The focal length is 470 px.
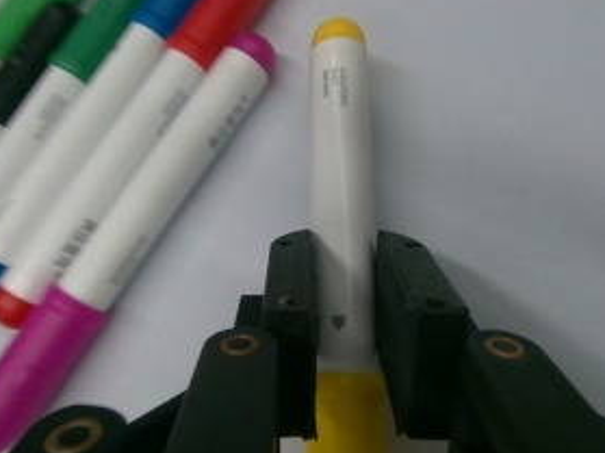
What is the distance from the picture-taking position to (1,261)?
12.7 cm

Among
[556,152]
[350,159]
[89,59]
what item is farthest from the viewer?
[89,59]

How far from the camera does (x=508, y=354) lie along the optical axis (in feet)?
0.22

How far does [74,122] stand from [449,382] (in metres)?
0.12

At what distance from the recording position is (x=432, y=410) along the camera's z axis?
7.5 centimetres

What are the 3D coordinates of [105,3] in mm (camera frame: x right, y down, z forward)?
(-62, -70, 147)

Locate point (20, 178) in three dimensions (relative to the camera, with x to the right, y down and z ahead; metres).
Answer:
(-0.081, -0.014, 0.134)

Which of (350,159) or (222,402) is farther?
(350,159)

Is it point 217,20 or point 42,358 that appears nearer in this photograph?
point 42,358

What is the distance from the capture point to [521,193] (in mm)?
121

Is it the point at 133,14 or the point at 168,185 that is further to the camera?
the point at 133,14

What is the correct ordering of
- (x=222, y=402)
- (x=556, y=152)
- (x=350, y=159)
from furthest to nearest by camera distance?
(x=556, y=152) → (x=350, y=159) → (x=222, y=402)

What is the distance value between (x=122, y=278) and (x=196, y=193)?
31 mm

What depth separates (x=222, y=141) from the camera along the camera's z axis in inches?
5.20

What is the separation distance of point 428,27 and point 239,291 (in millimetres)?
95

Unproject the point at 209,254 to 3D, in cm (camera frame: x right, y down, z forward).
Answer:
(-2.6, 0.8, 12.9)

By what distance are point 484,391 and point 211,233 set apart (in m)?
0.09

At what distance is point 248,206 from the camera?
0.13 meters

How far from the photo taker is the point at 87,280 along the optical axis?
11.9 cm

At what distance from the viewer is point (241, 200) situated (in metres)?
0.13

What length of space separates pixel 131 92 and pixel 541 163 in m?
0.12

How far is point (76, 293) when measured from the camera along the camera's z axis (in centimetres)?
11.8

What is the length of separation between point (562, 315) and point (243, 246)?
0.08m
